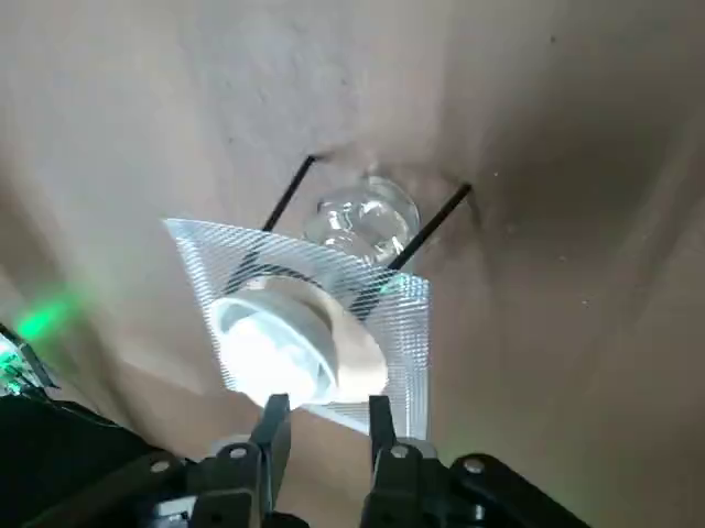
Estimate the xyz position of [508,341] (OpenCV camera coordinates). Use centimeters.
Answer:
(11.7, 5.7, 32.2)

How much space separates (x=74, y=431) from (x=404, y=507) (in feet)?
3.506

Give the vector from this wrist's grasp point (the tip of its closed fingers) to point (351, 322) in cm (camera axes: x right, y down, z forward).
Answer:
(0.8, -3.1, 2.3)

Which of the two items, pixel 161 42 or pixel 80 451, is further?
pixel 80 451

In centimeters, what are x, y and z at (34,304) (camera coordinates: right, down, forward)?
(-53.7, 6.4, 71.1)

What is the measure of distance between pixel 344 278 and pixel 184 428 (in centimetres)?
71.5

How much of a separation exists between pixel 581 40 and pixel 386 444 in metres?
0.199

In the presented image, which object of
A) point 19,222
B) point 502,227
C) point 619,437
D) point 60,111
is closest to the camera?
point 502,227

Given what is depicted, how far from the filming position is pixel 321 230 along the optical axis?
0.898 feet

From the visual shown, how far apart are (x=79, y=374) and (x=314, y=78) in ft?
2.760

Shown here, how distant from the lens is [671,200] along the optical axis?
220 mm

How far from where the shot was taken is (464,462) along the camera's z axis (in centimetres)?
10.3

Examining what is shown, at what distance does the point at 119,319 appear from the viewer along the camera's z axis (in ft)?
1.967

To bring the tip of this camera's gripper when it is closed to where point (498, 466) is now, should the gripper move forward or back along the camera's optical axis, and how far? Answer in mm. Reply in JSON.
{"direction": "back", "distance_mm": 55}

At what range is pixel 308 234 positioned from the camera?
0.922ft

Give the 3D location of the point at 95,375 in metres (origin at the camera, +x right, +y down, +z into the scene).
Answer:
(-0.488, 0.207, 0.798)

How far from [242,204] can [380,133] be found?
0.145 meters

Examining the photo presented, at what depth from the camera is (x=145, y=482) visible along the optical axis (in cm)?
9.6

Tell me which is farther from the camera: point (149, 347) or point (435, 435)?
point (149, 347)

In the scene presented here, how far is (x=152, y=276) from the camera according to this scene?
49.0 centimetres

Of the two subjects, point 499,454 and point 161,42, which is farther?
point 499,454

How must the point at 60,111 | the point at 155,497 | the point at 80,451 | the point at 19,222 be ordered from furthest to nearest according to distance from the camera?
the point at 80,451 → the point at 19,222 → the point at 60,111 → the point at 155,497

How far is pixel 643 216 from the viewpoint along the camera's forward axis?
230mm

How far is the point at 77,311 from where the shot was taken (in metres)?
0.649

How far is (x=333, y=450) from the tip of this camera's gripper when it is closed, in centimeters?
44.4

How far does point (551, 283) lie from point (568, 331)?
4.3 centimetres

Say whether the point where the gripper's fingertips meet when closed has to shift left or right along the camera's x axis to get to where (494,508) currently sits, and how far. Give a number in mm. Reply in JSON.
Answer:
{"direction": "right", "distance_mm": 38}
